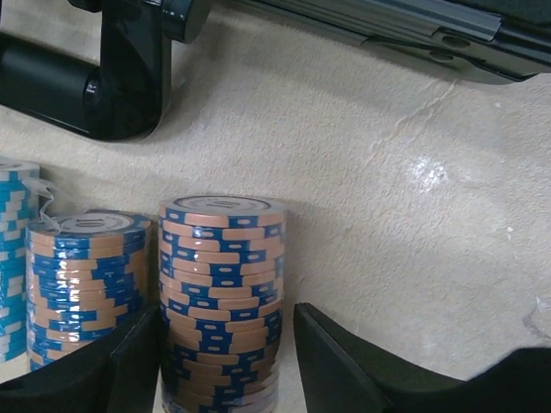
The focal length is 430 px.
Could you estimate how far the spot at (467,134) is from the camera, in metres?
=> 0.145 metres
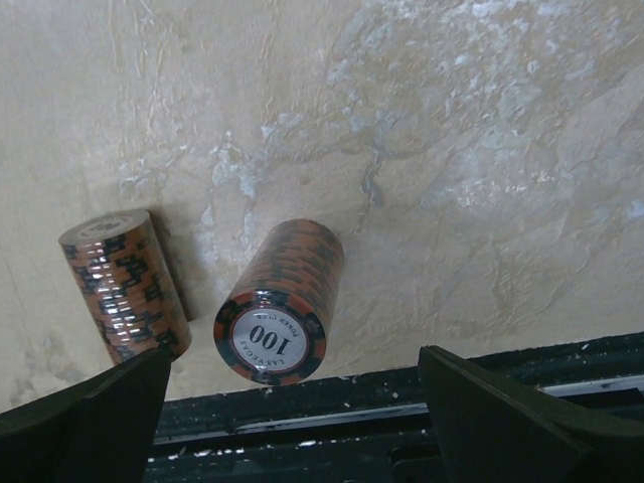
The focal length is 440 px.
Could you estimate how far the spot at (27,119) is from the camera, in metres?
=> 0.196 metres
